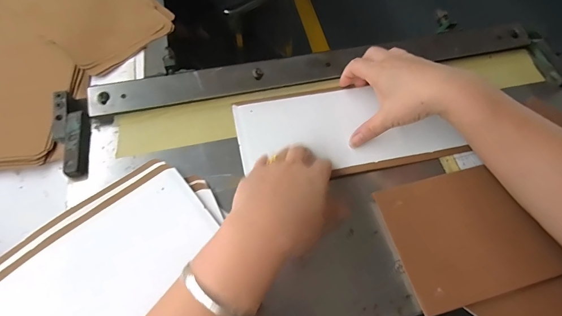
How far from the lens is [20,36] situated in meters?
0.560

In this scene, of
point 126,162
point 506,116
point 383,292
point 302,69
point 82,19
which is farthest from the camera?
point 82,19

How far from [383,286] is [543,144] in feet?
0.600

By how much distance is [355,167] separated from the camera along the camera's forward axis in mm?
357

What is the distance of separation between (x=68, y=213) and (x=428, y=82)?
37.9cm

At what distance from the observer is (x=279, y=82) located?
0.410 m

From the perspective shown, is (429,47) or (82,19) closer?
(429,47)

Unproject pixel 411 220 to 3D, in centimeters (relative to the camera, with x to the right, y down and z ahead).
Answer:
(13.3, 6.4, 33.0)

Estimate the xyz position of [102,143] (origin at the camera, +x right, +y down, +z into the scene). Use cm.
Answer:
(-20.5, -1.7, 36.9)

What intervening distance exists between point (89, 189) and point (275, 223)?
0.232 metres

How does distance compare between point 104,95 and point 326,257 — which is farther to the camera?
point 104,95

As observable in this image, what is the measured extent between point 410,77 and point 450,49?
0.177 meters

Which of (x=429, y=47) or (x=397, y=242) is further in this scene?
(x=429, y=47)

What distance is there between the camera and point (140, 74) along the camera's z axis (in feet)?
1.835

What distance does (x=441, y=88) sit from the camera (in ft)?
0.962

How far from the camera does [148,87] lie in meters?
0.389

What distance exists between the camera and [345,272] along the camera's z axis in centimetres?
31.2

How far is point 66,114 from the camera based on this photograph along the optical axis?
371 mm

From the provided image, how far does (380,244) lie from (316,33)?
1529 mm

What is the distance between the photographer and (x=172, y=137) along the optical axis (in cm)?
37.4

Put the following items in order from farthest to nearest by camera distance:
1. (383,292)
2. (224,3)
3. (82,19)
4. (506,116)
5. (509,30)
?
1. (224,3)
2. (82,19)
3. (509,30)
4. (383,292)
5. (506,116)

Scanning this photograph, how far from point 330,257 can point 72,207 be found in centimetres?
26.9

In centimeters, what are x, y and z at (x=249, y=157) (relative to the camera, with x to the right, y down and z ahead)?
(-3.6, -0.1, 36.5)
